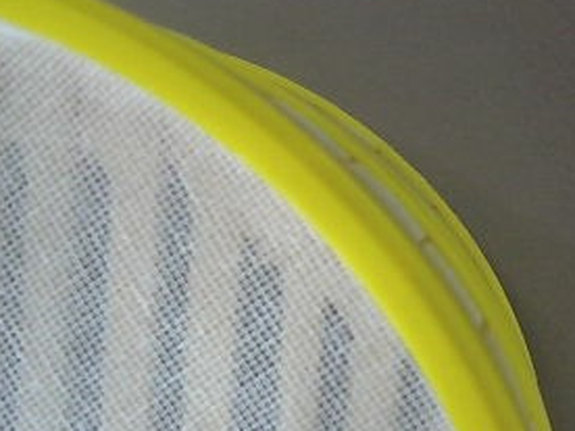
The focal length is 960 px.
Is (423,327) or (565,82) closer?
(423,327)

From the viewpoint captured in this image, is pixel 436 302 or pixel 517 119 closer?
pixel 436 302

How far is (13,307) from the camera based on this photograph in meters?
0.168

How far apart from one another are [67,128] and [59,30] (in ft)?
0.101

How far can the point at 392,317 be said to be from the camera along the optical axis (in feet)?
0.406

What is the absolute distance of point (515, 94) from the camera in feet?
0.755

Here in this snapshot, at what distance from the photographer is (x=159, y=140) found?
15.6 centimetres

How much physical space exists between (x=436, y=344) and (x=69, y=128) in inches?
2.81

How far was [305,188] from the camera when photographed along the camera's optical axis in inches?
4.93

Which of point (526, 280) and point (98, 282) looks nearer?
point (98, 282)

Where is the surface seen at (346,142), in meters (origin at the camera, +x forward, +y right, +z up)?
(0.215, 0.013, 0.016)

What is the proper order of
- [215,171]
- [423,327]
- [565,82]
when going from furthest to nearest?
[565,82]
[215,171]
[423,327]

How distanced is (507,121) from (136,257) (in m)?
0.107

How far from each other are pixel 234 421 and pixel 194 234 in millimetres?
32

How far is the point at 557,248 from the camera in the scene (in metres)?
0.229

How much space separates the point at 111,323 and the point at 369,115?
0.320ft

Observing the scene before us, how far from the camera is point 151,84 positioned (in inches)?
5.03

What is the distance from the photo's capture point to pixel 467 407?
0.119m

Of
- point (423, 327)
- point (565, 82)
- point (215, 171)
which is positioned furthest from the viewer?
point (565, 82)

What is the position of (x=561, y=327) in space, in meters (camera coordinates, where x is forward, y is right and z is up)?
(0.230, 0.067, -0.027)

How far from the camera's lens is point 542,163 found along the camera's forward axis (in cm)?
22.9

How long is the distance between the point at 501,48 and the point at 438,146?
0.027 metres

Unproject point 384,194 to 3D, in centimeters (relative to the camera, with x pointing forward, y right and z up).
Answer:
(12.9, 1.3, 0.3)
